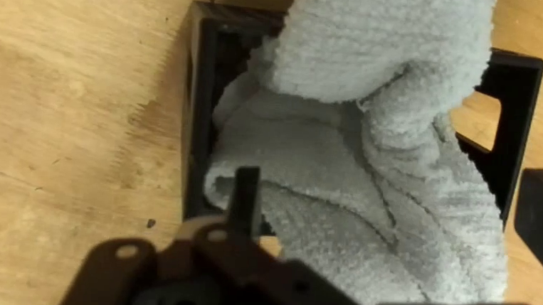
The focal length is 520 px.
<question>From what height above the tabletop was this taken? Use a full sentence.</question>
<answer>The camera is 31.0 cm above the tabletop.</answer>
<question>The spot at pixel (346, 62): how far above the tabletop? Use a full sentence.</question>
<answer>Relative to the tabletop, the height of the spot at pixel (346, 62) is 13.4 cm.</answer>
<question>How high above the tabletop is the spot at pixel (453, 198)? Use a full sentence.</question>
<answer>The spot at pixel (453, 198) is 14.2 cm above the tabletop.</answer>
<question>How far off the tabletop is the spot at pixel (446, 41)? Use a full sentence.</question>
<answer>Measured up from the tabletop, the spot at pixel (446, 41) is at 14.4 cm.</answer>
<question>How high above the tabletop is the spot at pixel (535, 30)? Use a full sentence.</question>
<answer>The spot at pixel (535, 30) is 0.0 cm above the tabletop.</answer>
